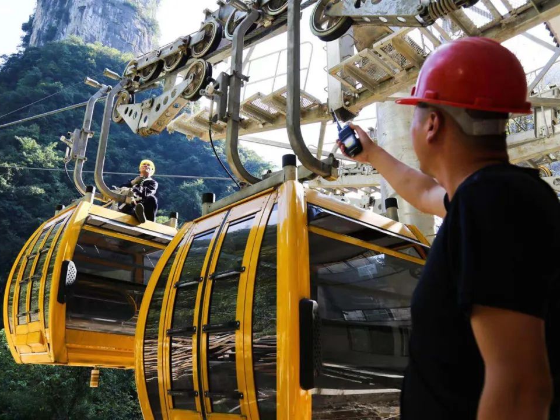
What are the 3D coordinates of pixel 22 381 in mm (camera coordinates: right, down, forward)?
(-8581, 5705, 16548)

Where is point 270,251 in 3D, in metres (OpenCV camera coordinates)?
(-0.04, 0.20, 2.44)

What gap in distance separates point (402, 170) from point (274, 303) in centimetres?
99

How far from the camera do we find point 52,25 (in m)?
58.1

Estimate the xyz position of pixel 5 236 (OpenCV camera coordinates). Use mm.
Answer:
(-16824, 1627, 30441)

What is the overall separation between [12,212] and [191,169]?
16.9 m

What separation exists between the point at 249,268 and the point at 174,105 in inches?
103

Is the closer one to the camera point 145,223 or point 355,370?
point 355,370

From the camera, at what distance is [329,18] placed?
322cm

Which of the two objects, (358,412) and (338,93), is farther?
(338,93)

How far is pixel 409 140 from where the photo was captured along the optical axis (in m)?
6.05

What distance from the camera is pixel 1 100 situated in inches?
1607

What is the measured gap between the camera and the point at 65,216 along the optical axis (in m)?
5.02

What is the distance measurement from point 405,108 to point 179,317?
4408 mm

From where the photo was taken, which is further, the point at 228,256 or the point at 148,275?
the point at 148,275

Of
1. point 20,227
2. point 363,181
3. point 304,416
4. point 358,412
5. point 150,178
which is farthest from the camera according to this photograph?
point 20,227

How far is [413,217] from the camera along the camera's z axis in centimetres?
572

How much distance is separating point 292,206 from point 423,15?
4.16 feet

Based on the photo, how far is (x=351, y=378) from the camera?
8.85 ft

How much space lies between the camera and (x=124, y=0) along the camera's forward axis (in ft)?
215

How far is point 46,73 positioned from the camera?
44333 millimetres

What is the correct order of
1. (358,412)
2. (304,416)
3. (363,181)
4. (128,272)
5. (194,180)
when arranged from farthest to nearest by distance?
(194,180)
(363,181)
(128,272)
(358,412)
(304,416)

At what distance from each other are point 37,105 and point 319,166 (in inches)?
1677
